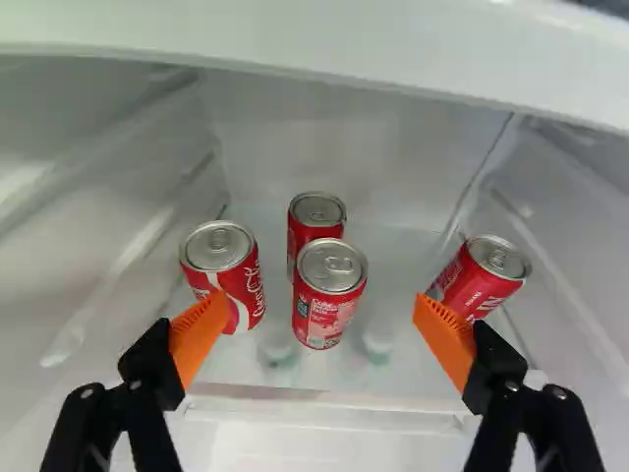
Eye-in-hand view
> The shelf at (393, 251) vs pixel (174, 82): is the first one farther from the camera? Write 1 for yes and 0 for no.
1
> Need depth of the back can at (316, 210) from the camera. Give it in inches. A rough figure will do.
Looks like 9 inches.
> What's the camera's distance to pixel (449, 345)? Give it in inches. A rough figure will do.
Around 5 inches.
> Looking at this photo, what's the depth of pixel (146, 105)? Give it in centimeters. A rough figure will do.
Close to 19 centimeters.
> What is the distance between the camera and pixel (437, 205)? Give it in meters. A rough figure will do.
Somewhere near 0.37 meters.
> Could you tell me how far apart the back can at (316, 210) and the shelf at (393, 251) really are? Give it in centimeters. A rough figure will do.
Estimated: 18 centimeters.
